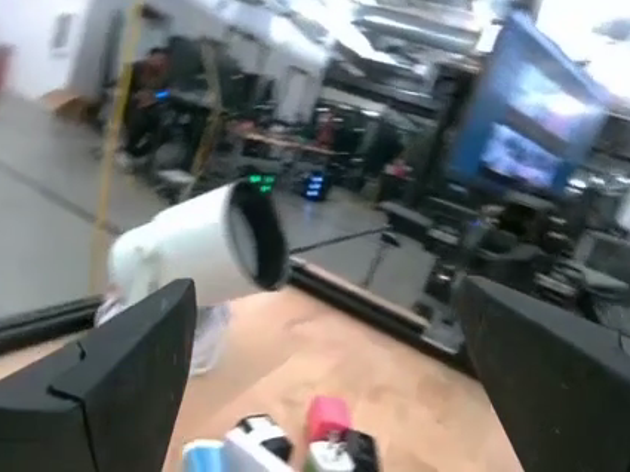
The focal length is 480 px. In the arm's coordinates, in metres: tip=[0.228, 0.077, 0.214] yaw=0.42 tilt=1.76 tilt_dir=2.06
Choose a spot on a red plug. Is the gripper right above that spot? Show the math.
Red plug: pixel (328, 413)
Going straight down, the gripper lands: below the image
Error right in the image ~ 0.100 m
Error up in the image ~ 0.290 m
Image right, in the arm's axes = (cos(yaw), sin(yaw)) = (cos(0.42), sin(0.42)) = (0.913, 0.408)
Image up, in the arm's axes = (-sin(yaw), cos(yaw)) = (-0.408, 0.913)
Move = error right * image right + error up * image up = 0.100 * (0.913, 0.408) + 0.290 * (-0.408, 0.913) = (-0.027, 0.306) m
New position = tip + move = (0.228, 0.077) + (-0.027, 0.306) = (0.201, 0.383) m
Distance to move = sqrt((-0.027)**2 + 0.306**2) = 0.307 m
Lined up (within 0.02 m)? 0.307 >= 0.02, so no
